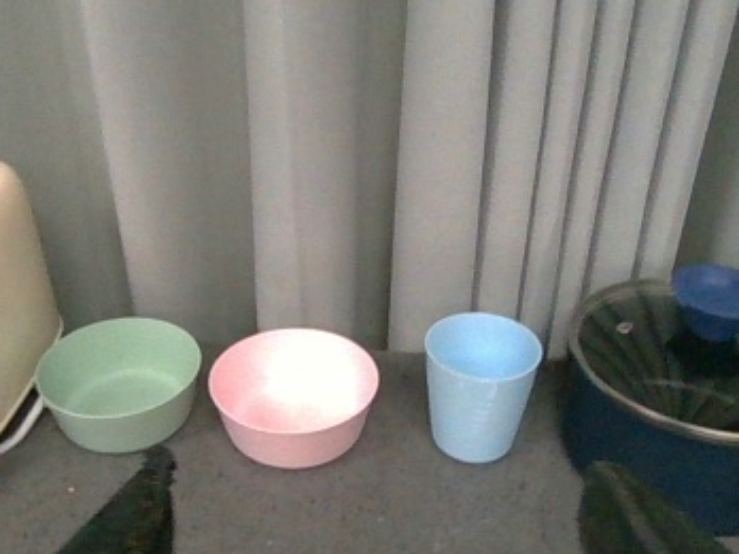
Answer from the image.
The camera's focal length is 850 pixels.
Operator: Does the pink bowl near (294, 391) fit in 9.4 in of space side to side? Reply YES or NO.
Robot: YES
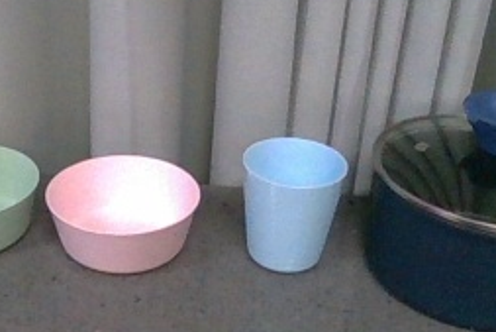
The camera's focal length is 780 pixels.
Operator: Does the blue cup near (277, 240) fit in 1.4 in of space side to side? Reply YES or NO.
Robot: NO
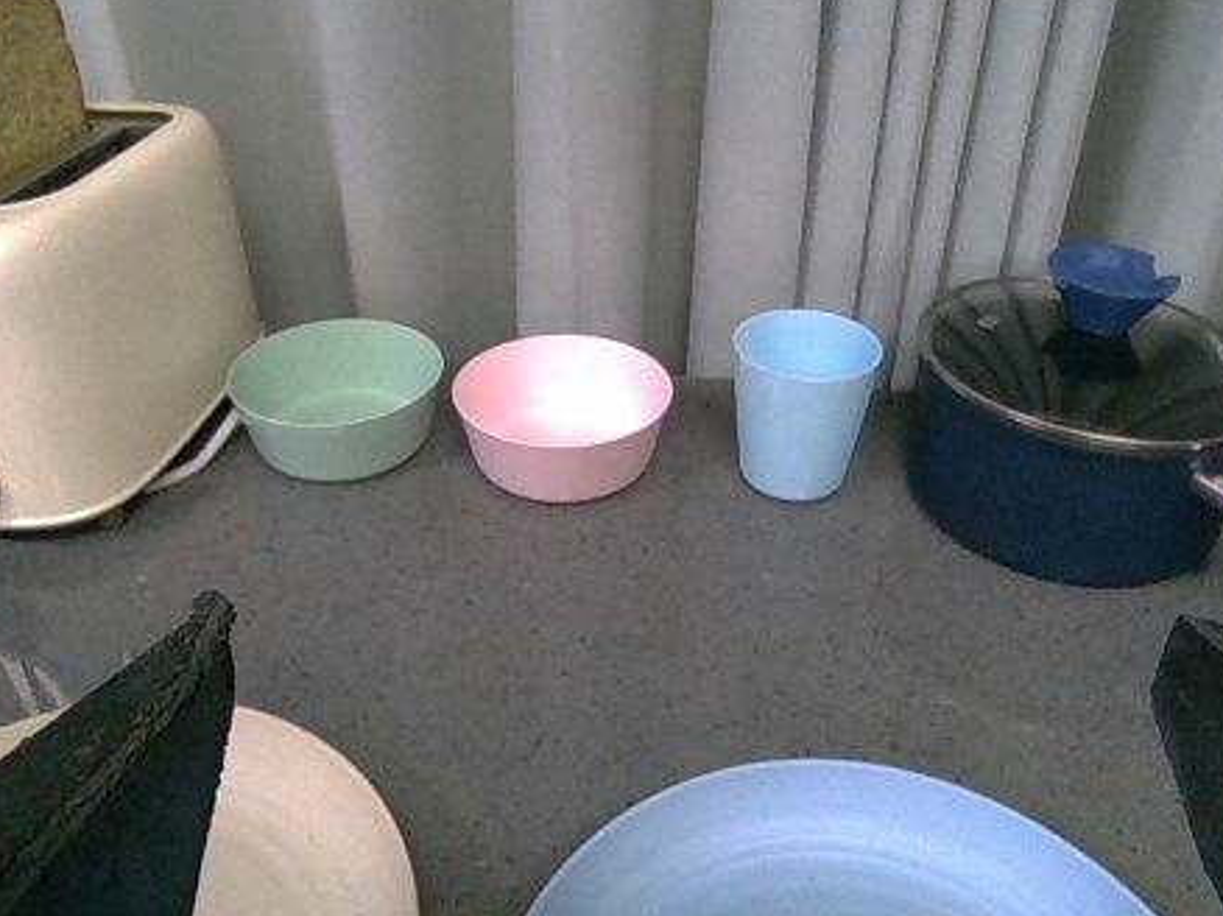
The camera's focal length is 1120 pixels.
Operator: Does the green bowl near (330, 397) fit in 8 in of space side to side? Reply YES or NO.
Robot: YES
